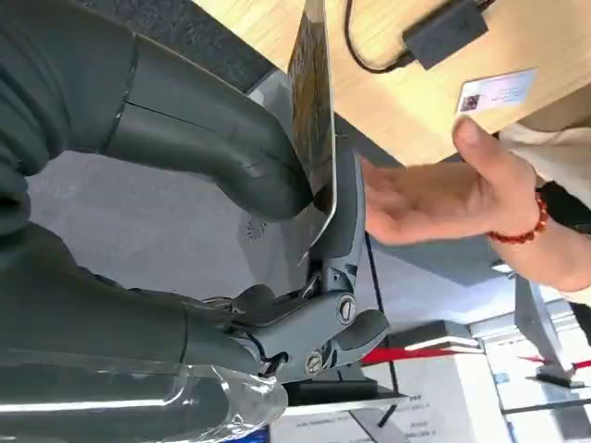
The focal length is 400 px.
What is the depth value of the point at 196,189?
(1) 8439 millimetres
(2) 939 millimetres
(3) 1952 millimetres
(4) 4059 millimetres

(3) 1952 millimetres

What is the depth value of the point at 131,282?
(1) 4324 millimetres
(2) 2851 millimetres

(2) 2851 millimetres

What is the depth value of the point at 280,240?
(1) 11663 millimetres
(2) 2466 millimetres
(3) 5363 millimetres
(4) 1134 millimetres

(4) 1134 millimetres

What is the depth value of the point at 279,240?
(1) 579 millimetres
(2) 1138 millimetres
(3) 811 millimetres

(2) 1138 millimetres

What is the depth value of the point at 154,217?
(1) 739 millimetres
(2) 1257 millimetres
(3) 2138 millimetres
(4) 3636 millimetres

(3) 2138 millimetres

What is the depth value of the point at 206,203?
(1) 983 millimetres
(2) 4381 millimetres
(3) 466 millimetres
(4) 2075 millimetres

(4) 2075 millimetres

